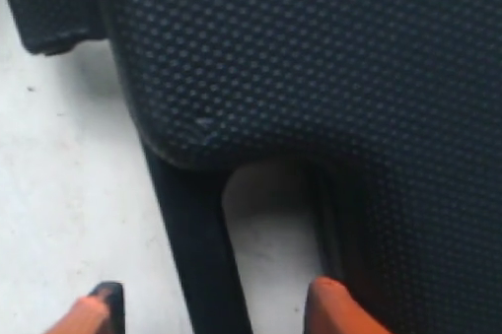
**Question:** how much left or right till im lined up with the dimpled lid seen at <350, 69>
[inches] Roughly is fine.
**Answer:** 1 in to the right.

